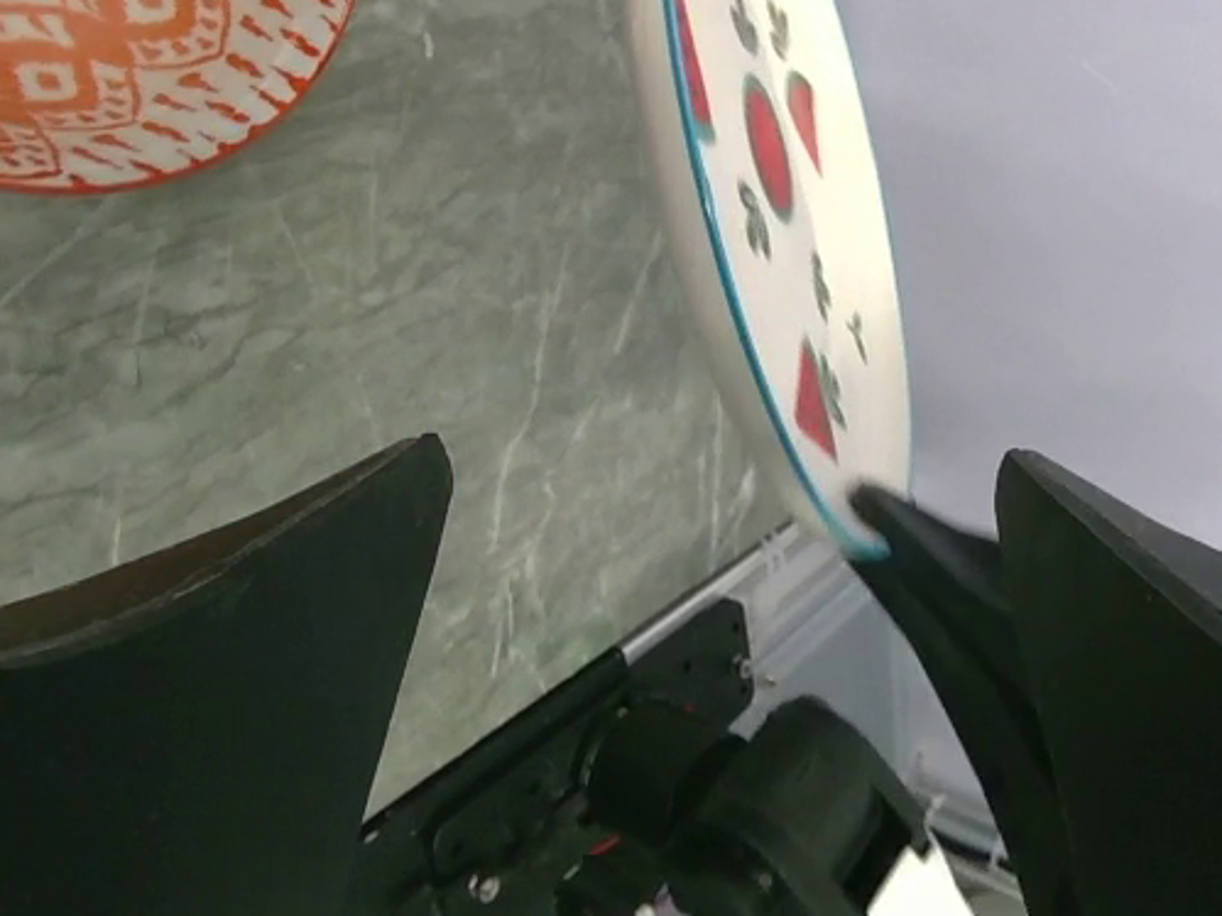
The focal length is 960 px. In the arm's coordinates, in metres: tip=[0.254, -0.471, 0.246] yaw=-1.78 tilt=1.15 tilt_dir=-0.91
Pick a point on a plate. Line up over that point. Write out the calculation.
Plate: at (755, 126)
Where the gripper would land: (112, 359)
Error right in the image ~ 0.096 m
Error up in the image ~ 0.066 m
Image right, in the arm's axes = (cos(yaw), sin(yaw)) = (cos(-1.78), sin(-1.78)) = (-0.208, -0.978)
Image up, in the arm's axes = (-sin(yaw), cos(yaw)) = (0.978, -0.208)
Move = error right * image right + error up * image up = 0.096 * (-0.208, -0.978) + 0.066 * (0.978, -0.208) = (0.045, -0.108) m
New position = tip + move = (0.254, -0.471) + (0.045, -0.108) = (0.299, -0.579) m
Length of the move = sqrt(0.045**2 + (-0.108)**2) = 0.117 m
Already lined up (within 0.02 m)? 0.117 >= 0.02, so no
